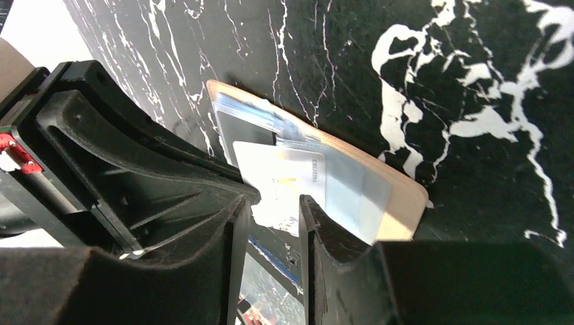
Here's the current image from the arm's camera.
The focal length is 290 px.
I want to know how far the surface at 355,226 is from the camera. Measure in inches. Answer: 6.8 in
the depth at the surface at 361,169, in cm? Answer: 14.3 cm
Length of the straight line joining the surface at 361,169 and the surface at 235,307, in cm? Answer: 8.3 cm
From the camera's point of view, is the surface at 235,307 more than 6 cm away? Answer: yes
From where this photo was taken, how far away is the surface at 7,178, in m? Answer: 0.116 m
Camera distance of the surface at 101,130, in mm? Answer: 134 mm
